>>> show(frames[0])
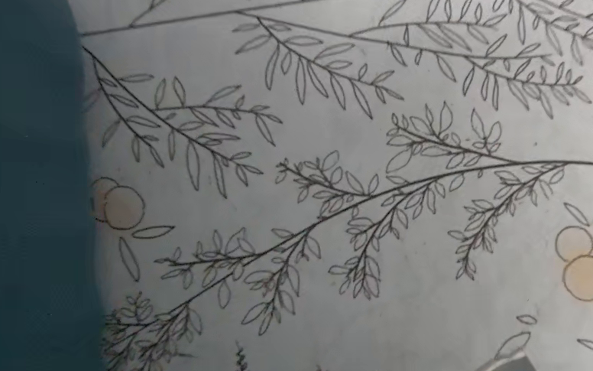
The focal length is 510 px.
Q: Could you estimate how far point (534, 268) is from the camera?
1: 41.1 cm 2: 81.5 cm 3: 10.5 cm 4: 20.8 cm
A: 3
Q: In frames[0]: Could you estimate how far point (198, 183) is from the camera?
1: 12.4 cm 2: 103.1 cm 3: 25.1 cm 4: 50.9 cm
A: 1
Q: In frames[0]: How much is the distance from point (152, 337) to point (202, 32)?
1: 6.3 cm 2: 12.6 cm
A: 1
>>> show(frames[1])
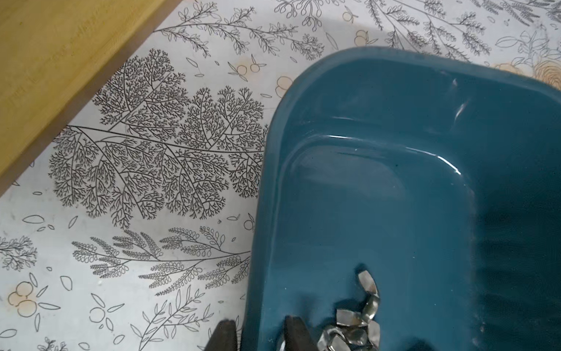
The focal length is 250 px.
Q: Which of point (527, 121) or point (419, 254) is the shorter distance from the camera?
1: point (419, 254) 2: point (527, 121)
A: 2
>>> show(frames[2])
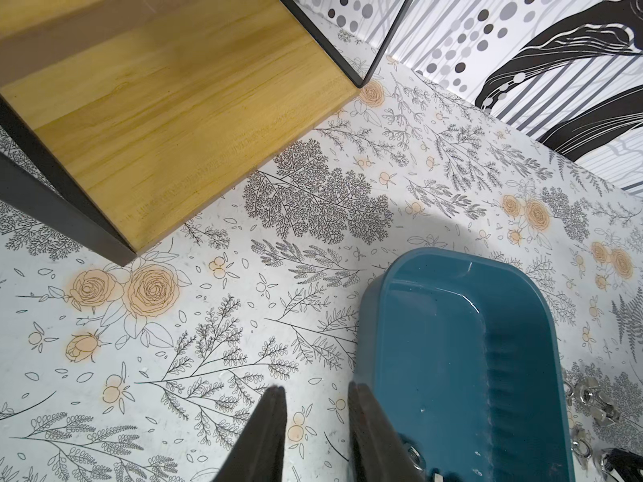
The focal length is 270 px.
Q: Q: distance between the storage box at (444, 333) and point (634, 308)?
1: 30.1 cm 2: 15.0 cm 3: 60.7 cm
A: 1
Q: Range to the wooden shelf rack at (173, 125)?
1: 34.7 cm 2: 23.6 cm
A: 2
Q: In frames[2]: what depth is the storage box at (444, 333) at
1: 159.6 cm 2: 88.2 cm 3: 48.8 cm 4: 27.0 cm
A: 4
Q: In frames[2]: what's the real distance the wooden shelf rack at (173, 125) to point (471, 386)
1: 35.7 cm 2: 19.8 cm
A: 1
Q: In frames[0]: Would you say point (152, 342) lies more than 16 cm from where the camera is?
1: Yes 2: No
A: 2
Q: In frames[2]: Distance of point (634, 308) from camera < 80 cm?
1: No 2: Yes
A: 2
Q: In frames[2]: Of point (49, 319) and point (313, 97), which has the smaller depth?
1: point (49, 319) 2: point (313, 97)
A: 1
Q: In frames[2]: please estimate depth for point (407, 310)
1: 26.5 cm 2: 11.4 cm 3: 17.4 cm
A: 1
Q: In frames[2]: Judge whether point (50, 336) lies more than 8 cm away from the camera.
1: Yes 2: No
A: 1
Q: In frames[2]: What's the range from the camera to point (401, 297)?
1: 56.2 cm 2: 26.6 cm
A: 2
